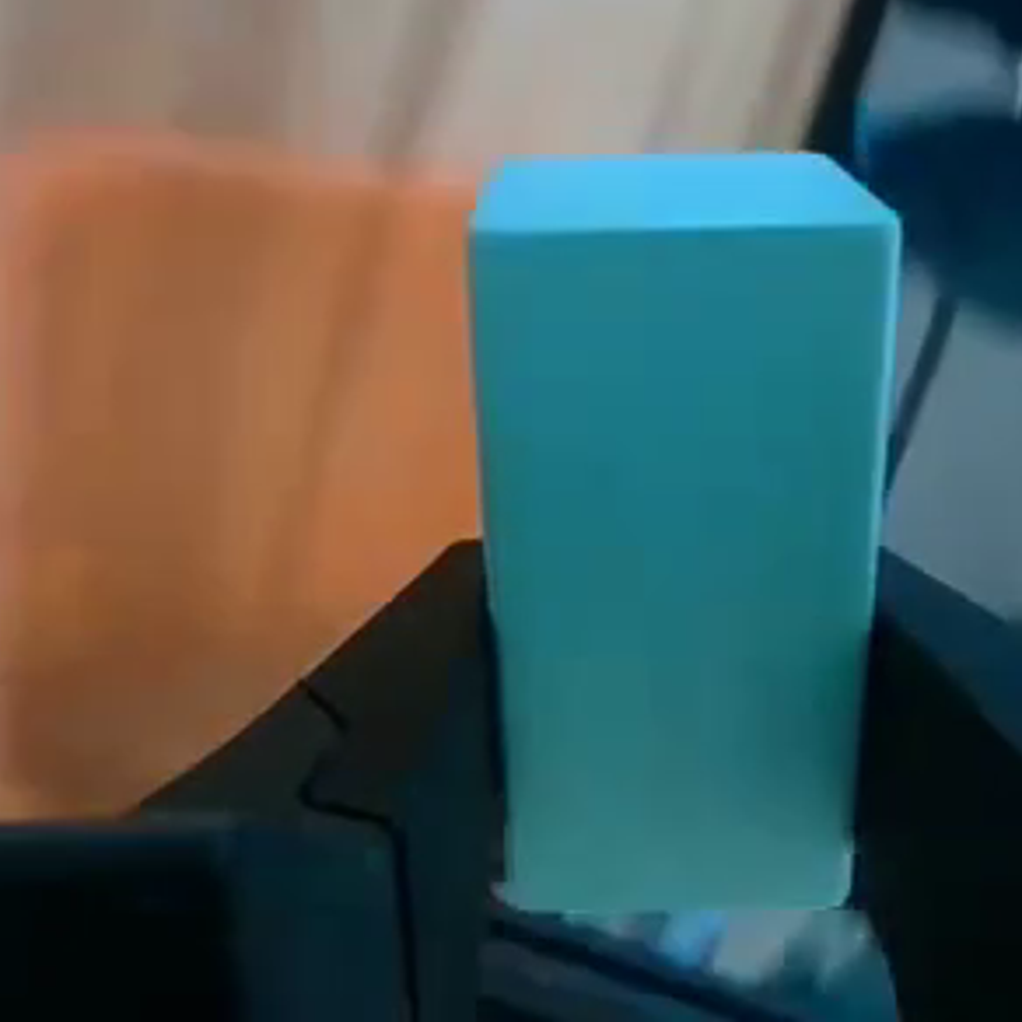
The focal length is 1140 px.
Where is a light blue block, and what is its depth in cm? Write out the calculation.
Location: (684, 274)
Endpoints: (489, 537), (878, 529)
Span in pixels = √((878 - 489)² + (537 - 529)²) = 389 px
True span ≈ 2.8 cm
Distance = focal length × true span / span in pixels = 1140 × 2.8 / 389 = 8.2 cm
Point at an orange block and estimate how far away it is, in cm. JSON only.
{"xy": [218, 442], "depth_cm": 26.7}
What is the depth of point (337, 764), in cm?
6.5
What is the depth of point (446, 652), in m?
0.082
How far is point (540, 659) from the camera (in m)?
0.088
